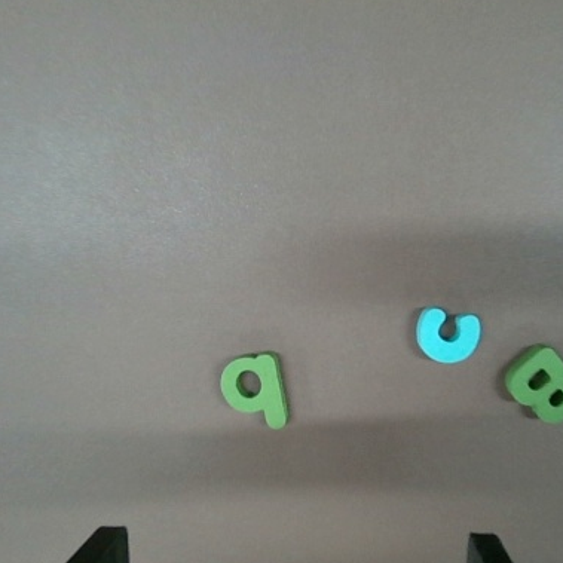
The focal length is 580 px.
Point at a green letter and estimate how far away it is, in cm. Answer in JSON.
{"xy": [268, 401], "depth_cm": 24.0}
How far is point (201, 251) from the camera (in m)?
0.234
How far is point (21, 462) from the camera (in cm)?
25.1
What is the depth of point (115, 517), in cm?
25.7
